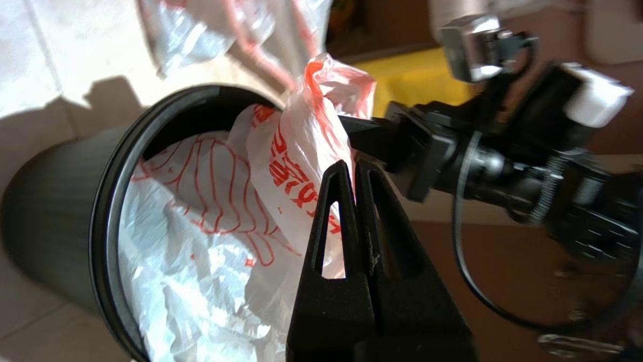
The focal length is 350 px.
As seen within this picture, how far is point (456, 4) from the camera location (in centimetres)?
58.0

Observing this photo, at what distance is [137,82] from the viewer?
513 mm

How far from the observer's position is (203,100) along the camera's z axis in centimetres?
28.6

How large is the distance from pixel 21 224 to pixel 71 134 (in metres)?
0.14

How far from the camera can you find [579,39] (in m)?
0.81

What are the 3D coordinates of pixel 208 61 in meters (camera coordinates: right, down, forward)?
(-0.193, -0.205, 0.608)

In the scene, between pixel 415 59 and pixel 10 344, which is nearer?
pixel 10 344

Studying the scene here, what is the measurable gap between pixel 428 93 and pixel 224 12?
1.310 feet

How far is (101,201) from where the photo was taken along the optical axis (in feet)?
0.71

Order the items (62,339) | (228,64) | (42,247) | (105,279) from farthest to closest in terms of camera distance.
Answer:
(228,64), (62,339), (42,247), (105,279)

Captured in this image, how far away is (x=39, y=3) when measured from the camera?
416 mm

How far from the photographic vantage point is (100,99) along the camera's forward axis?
1.541ft

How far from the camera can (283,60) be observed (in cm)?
66.6

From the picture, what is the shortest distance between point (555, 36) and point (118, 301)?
1.01m

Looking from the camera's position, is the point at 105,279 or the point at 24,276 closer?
the point at 105,279

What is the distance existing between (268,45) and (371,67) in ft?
0.71

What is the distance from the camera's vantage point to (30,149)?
0.40 metres

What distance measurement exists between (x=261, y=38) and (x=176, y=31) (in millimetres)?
135

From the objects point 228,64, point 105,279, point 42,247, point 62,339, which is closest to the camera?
point 105,279

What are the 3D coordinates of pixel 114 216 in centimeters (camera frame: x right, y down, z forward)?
(-13.0, 2.2, 21.9)

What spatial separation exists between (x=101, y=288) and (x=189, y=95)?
14.6 cm

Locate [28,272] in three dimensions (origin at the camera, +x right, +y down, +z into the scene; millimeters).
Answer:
(-317, 99, 376)
